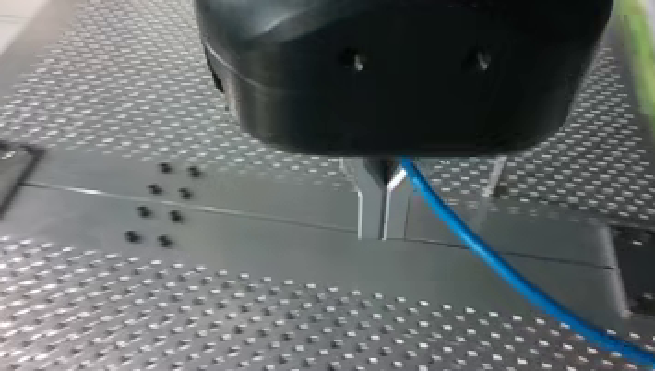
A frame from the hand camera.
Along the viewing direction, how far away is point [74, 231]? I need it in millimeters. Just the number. 521
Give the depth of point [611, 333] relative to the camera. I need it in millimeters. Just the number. 464
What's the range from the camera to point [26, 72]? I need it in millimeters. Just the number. 673
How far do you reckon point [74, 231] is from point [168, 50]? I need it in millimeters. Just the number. 290
